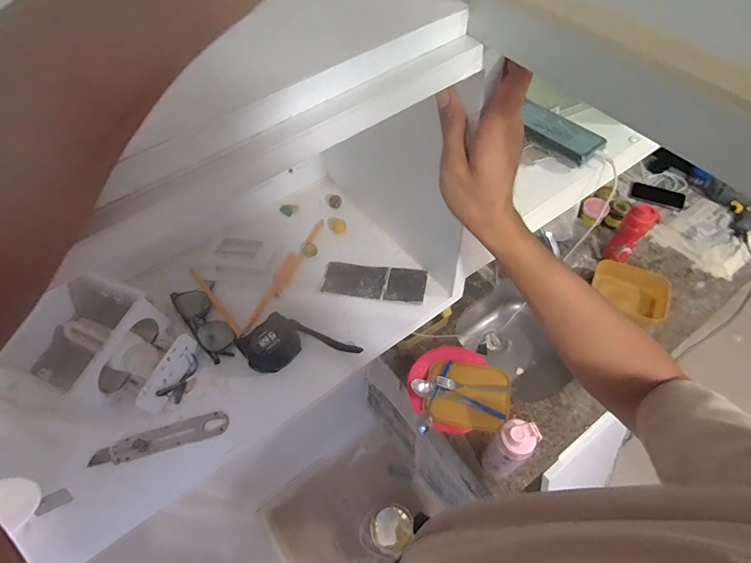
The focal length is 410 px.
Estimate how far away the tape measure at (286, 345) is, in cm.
52.4
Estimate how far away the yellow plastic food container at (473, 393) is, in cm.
100.1
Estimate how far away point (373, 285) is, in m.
0.58
